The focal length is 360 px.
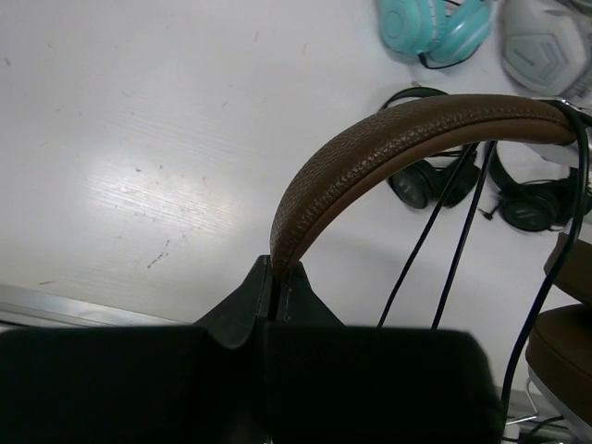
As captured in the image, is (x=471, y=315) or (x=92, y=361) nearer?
(x=92, y=361)

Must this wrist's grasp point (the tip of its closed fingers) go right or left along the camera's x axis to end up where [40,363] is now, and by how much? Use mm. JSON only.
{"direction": "left", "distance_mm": 17}

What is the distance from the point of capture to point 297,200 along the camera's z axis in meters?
0.12

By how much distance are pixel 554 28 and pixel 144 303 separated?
0.62m

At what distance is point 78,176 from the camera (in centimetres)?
41.4

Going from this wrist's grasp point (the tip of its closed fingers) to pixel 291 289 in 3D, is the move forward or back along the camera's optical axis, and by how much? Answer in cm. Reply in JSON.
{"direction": "back", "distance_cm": 4.4}

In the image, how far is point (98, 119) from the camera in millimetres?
421

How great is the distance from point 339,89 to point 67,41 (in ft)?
1.09

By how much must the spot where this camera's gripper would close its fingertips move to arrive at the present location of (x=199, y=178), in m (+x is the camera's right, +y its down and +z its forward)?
(-0.112, -0.074, 0.294)

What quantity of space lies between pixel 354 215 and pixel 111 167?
30.5 cm

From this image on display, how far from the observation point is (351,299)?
0.48 m

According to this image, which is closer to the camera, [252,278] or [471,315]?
[252,278]

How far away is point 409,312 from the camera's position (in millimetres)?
493

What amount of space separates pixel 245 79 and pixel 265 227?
0.19 meters

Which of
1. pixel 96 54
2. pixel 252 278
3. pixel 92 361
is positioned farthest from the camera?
pixel 96 54

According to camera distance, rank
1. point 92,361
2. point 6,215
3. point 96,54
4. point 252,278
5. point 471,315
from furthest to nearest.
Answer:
point 471,315 > point 96,54 > point 6,215 > point 252,278 > point 92,361

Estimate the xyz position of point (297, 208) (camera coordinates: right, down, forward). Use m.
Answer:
(0.000, -0.005, 0.114)

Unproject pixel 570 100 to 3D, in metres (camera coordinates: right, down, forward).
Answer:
(0.392, -0.179, 0.514)

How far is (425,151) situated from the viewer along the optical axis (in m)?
0.11

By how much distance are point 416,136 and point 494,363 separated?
0.53m

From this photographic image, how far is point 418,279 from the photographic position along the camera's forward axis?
0.50 metres

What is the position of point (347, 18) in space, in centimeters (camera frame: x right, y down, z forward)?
(7.1, -28.5, 49.8)

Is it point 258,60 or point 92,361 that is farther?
point 258,60

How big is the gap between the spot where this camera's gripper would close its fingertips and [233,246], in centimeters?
30.7

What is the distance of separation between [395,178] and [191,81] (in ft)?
0.94

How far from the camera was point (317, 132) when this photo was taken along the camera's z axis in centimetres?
47.9

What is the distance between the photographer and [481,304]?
518 millimetres
